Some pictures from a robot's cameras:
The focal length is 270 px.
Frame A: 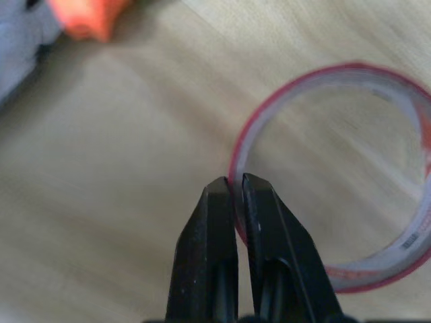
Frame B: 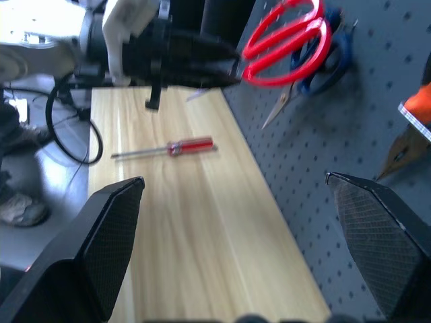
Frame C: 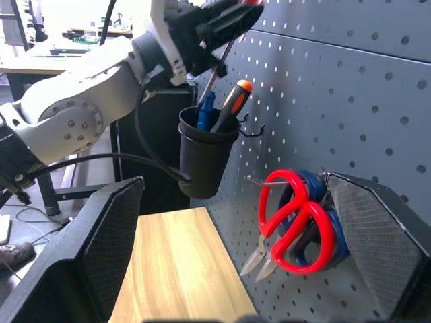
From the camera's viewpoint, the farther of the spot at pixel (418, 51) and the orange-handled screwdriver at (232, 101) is the orange-handled screwdriver at (232, 101).
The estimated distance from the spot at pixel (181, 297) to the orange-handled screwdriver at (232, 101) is 306 mm.
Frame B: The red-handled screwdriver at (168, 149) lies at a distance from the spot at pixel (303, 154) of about 231 mm.
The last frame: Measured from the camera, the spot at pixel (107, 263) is 71 mm away.
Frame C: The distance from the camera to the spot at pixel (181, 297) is 410 mm.
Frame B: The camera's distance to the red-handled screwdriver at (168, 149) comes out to 469 mm.
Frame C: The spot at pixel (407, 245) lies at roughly 63 mm from the camera.
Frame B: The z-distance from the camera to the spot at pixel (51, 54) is 232 mm.
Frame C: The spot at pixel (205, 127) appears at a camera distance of 369 mm.
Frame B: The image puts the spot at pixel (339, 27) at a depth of 258 mm.
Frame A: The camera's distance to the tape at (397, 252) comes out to 109 mm.
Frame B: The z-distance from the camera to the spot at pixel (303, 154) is 345 mm.
